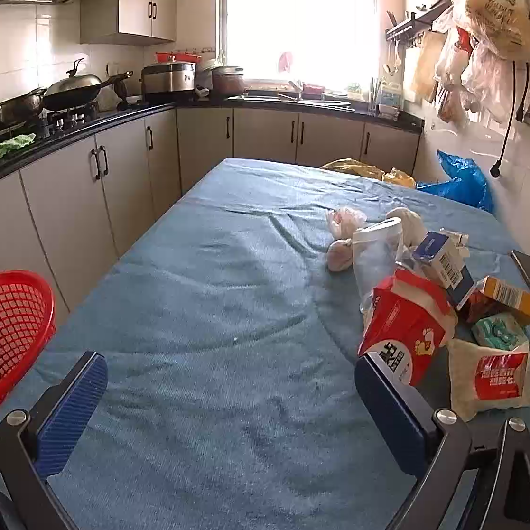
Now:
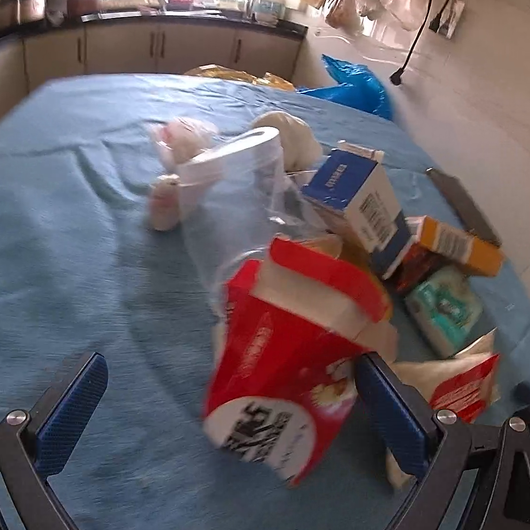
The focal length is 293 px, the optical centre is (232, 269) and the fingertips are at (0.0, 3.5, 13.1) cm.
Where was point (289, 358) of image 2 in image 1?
[407, 322]
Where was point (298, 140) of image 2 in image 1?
[414, 227]
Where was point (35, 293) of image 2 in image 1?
[259, 288]
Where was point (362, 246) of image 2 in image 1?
[442, 284]
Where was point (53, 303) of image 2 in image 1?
[271, 295]
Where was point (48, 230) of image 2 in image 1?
[263, 259]
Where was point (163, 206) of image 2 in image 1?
[338, 257]
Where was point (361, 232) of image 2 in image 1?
[441, 274]
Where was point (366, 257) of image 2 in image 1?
[444, 291]
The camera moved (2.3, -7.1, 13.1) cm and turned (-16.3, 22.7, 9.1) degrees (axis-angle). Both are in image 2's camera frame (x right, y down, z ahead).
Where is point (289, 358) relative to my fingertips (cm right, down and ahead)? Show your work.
Same point in image 1: (407, 322)
Lens distortion: significant, but it mostly cancels in the depth
With the camera's turn undone = (407, 322) rotated by (16.3, -22.7, -9.1) degrees = (273, 220)
Parallax in y = 220 − 358 = -138 px
Pixels from centre = 220 − 269 = -49 px
Depth = (focal length × move down − pixels from centre × move ahead) ÷ parallax = (293 × (-7.1) − (-49) × 13.1) ÷ (-138) = (-2080.3 − (-641.9)) ÷ (-138) = -1438.4 ÷ (-138) = 10.4 cm
Right of the camera ≈ 2.1 cm
Down from the camera ≈ 3.3 cm
From the fingertips = (right, down, depth) − fingertips = (2.1, 3.3, 10.4) − (0.0, 3.5, 13.1) = (2.1, -0.2, -2.7) cm
Between the fingers? maybe
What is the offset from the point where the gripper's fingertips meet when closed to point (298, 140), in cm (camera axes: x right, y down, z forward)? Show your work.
Same point in image 1: (414, 227)
Lens distortion: too large to triangulate
Depth by eye ≈ 23.1 cm
Right of the camera ≈ 5.7 cm
Down from the camera ≈ -11.2 cm
From the fingertips = (right, down, depth) − fingertips = (5.7, -11.2, 23.1) − (0.0, 3.5, 13.1) = (5.7, -14.7, 10.0) cm
Between the fingers? no
